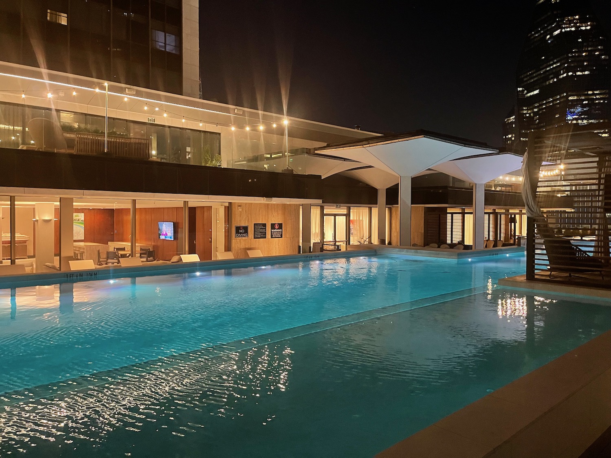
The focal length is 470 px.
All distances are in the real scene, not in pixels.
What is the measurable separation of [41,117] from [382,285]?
963cm

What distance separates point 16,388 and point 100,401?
1.04 m

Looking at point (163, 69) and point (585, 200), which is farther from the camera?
point (163, 69)

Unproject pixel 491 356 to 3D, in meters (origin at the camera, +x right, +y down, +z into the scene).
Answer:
(2.07, 1.41, 5.25)

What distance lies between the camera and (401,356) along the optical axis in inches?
207

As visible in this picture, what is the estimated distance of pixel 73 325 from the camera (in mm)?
6984

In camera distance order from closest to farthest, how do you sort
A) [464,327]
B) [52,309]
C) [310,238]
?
[464,327] → [52,309] → [310,238]

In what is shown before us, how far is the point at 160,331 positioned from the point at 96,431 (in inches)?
130

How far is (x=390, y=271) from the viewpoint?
13555 millimetres

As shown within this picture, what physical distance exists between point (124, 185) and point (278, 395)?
10837 millimetres

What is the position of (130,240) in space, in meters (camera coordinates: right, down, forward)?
(-5.57, 0.36, 15.02)

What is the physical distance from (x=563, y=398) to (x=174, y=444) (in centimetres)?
263

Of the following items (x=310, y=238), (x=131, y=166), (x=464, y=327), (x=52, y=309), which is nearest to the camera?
(x=464, y=327)

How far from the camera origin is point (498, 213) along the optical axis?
28.0m

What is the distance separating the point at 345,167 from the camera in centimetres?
2053

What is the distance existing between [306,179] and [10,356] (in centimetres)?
1377

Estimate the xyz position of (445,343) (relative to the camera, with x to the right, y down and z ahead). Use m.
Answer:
(1.71, 1.40, 5.78)

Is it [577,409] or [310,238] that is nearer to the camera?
[577,409]

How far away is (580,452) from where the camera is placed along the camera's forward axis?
3244 mm

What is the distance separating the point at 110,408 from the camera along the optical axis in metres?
3.87

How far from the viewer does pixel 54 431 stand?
346 centimetres

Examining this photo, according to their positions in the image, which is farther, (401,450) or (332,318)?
(332,318)

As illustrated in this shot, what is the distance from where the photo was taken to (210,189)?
1536 cm
